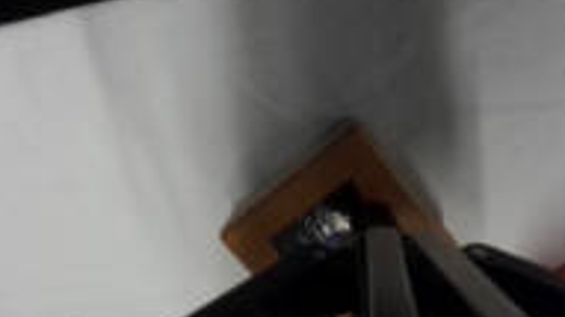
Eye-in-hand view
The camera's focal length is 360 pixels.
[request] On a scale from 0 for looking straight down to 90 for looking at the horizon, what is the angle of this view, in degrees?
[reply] 13
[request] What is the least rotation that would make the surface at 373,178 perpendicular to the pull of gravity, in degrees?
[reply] 1
